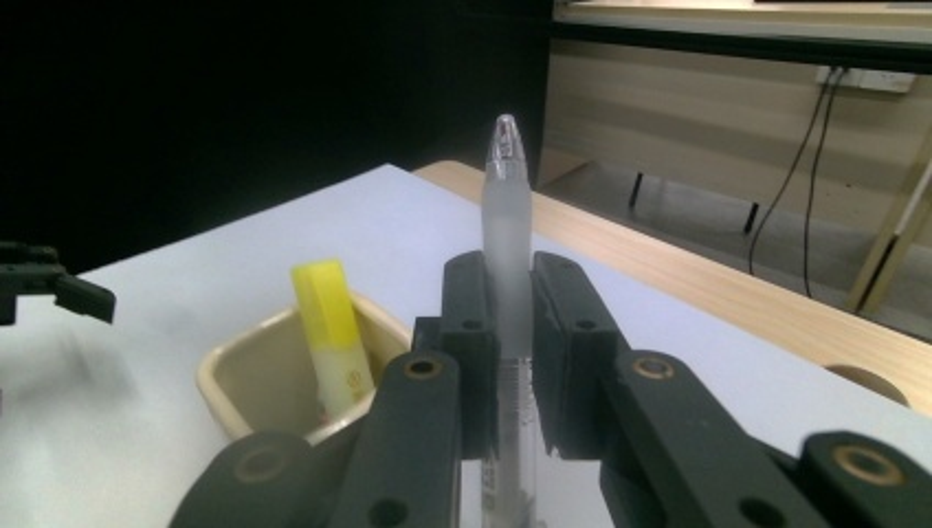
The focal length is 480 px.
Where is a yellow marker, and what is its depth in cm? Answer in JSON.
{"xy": [319, 280], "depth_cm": 21.7}
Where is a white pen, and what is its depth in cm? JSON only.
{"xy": [508, 478], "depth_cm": 8.4}
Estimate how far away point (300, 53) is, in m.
0.853
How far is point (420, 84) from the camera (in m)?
1.057
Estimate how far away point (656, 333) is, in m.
0.350
